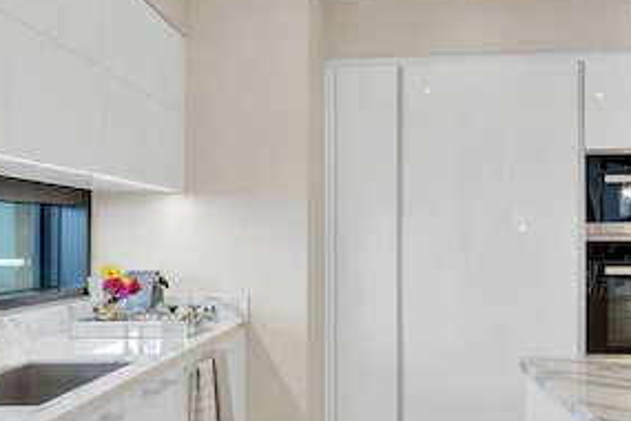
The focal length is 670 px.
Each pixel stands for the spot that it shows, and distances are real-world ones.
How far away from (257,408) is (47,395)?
1.34m

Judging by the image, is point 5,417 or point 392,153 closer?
point 5,417

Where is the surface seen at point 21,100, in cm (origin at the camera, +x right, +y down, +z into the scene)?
(-89, -33, 223)

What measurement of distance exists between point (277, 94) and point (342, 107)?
0.49 metres

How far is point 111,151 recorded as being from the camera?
2841 millimetres

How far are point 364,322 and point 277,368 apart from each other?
60 centimetres

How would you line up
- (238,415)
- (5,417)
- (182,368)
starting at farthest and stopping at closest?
(238,415)
(182,368)
(5,417)

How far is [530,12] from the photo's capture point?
3.81 m

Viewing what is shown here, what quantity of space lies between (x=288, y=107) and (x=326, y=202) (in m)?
0.63

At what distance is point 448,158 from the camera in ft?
12.5

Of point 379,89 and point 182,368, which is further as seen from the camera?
point 379,89

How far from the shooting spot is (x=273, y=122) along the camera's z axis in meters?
3.60

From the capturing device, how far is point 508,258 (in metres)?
3.71

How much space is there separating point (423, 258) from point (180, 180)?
140cm

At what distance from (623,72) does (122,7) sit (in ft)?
8.59

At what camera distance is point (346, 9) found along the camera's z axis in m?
4.02

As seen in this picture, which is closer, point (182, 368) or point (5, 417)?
point (5, 417)

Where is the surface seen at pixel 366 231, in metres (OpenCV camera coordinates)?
(0.31, 0.13, 3.87)

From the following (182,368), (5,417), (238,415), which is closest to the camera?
(5,417)

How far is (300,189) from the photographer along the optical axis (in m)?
3.55

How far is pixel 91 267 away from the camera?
3673 mm

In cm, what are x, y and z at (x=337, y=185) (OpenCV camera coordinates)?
(15, -14, 392)

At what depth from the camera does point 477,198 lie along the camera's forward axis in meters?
3.76
